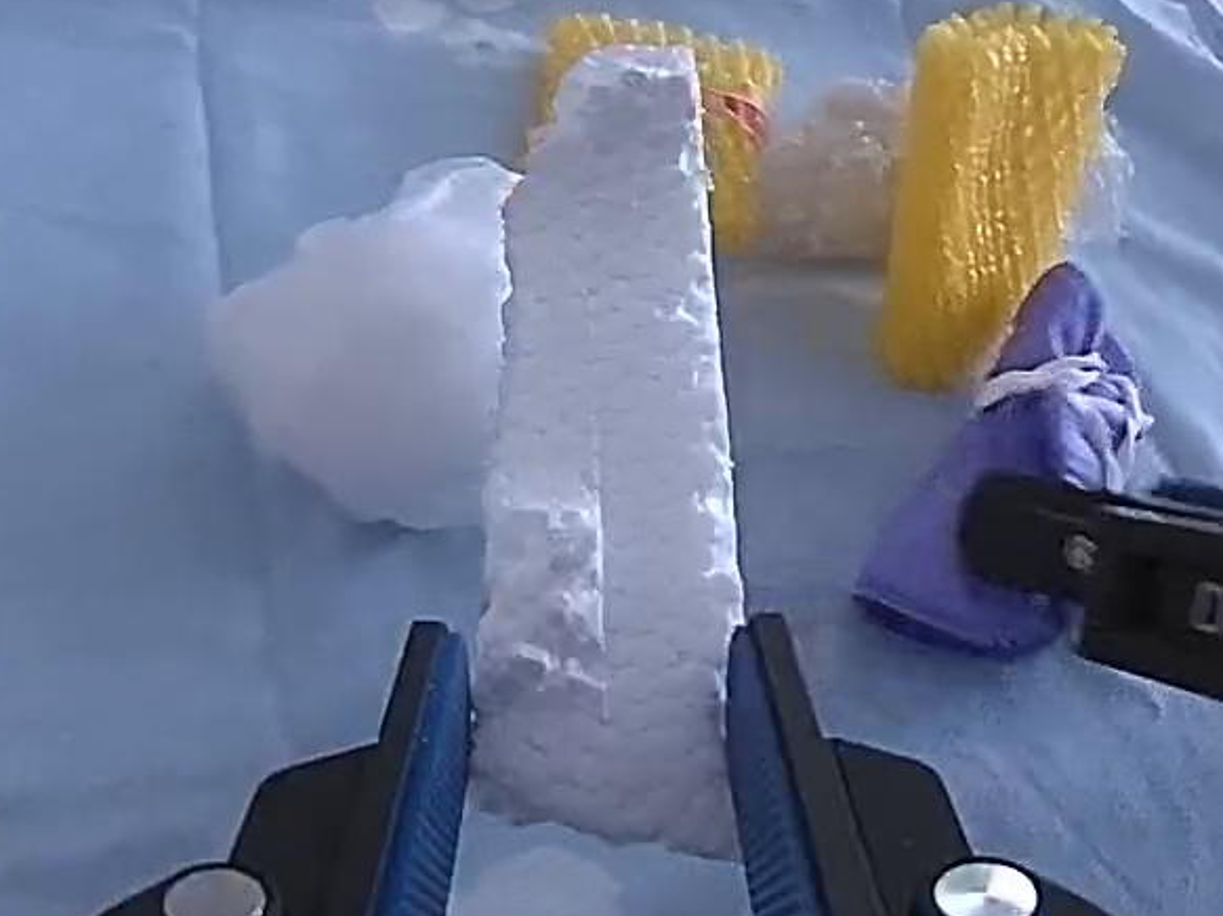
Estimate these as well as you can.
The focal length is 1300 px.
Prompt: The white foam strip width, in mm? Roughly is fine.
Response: 27

